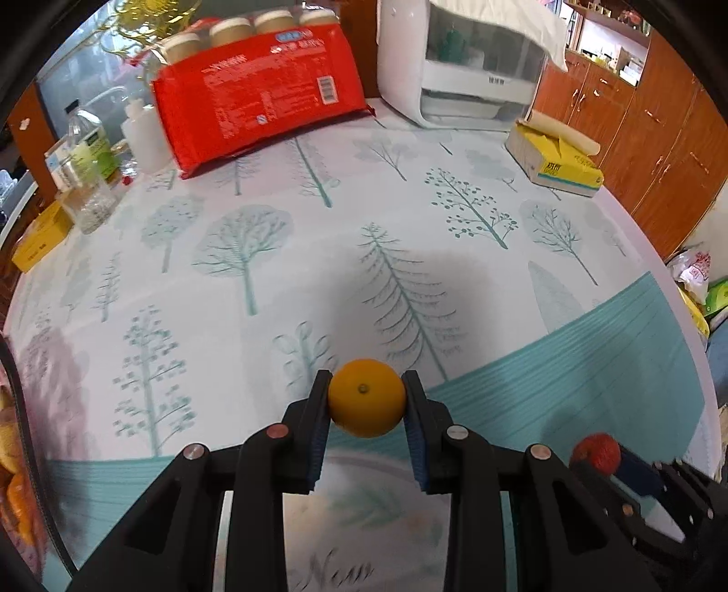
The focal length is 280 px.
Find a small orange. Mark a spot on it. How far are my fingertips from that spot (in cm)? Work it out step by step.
Where the fingertips would meet: pixel (361, 381), depth: about 13.1 cm
Small orange: pixel (367, 399), depth: about 9.1 cm
Forward = object depth - fingertip depth = 9.1 - 13.1 = -4.0 cm
Right of the fingertips: about 0.2 cm
Down from the fingertips: about -0.4 cm
Distance = sqrt(forward^2 + right^2 + down^2) = sqrt((-4.0)^2 + 0.2^2 + (-0.4)^2) = 4.0 cm
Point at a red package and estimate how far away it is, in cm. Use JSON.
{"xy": [228, 97], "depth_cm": 23.5}
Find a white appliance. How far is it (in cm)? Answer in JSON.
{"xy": [483, 83], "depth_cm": 27.1}
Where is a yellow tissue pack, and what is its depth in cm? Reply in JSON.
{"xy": [552, 163], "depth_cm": 26.2}
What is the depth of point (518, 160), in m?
0.316
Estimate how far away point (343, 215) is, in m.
0.246
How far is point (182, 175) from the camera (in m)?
0.287
